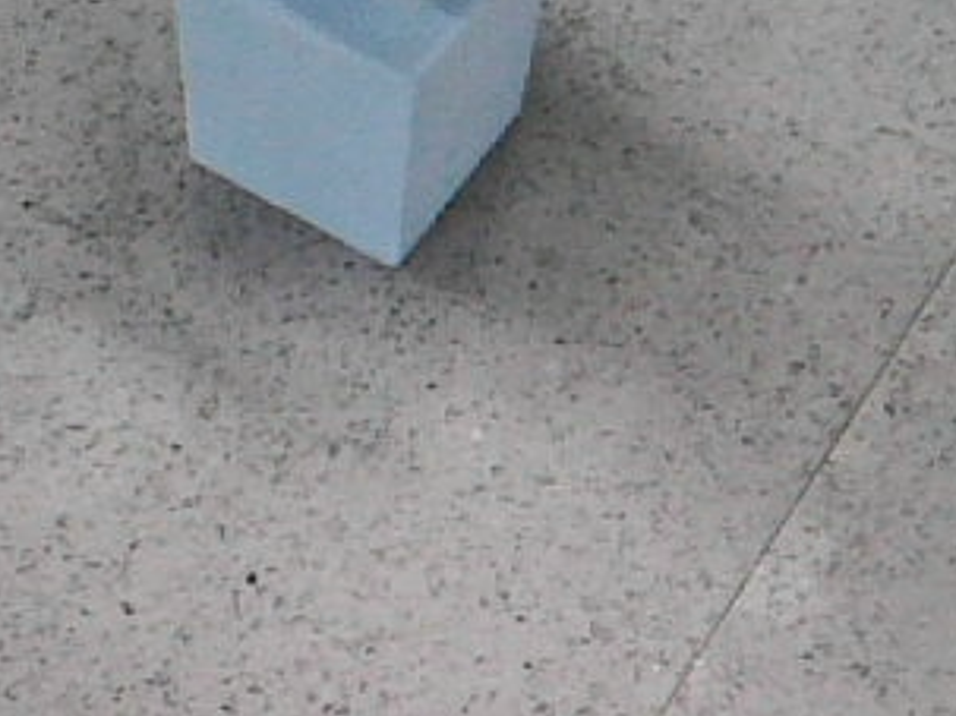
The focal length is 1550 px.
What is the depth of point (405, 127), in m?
0.320
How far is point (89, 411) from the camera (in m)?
0.340
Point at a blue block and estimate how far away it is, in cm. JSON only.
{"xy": [351, 102], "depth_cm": 32.3}
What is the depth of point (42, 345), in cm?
34.6
